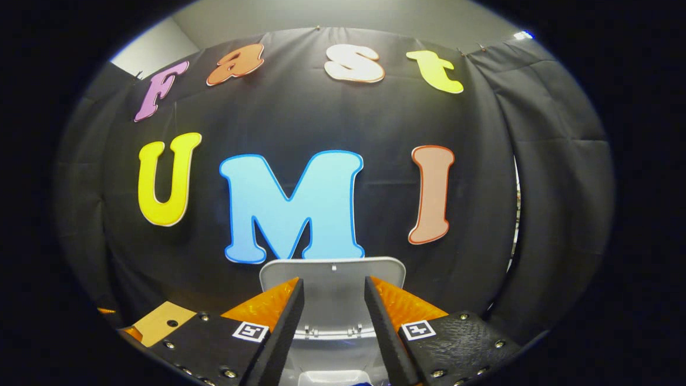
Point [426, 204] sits 0.452 metres from the camera.
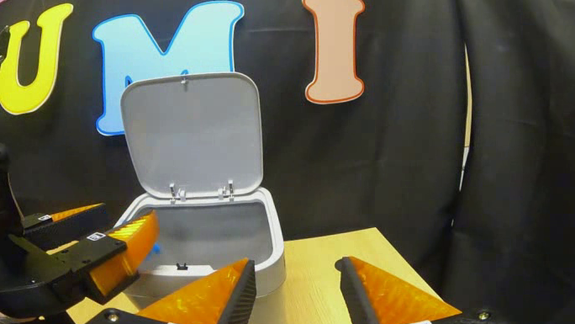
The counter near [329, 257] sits 0.648 metres from the camera.
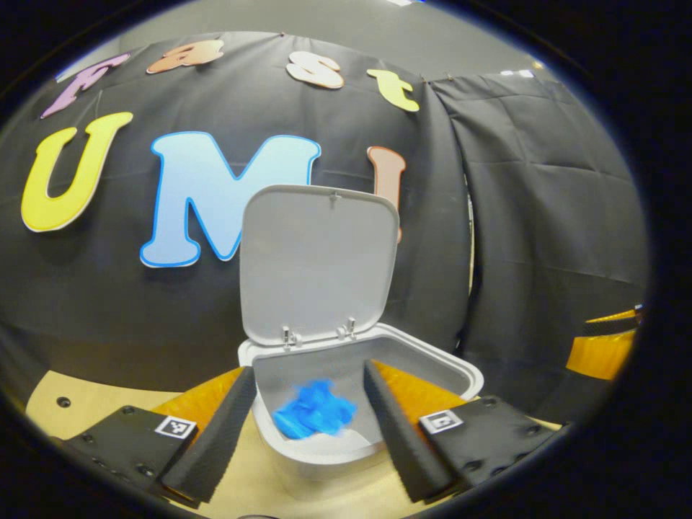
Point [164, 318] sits 0.344 metres from the camera.
